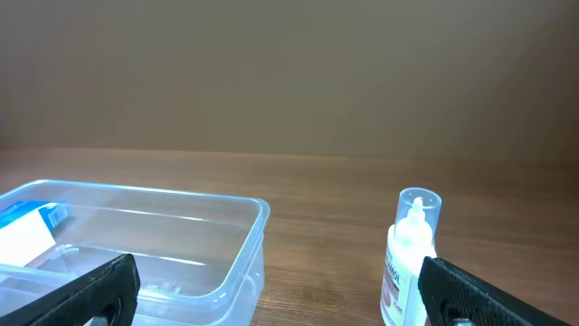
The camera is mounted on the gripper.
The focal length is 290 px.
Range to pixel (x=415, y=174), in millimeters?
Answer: 541mm.
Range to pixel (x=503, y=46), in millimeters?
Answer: 487mm.
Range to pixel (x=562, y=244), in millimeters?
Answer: 359mm.
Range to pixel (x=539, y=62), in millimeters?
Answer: 488mm.
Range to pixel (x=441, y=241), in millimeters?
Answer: 374mm.
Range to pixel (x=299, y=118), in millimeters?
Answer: 607mm.
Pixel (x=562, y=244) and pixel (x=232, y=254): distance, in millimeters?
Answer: 404mm.
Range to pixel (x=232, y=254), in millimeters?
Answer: 341mm.
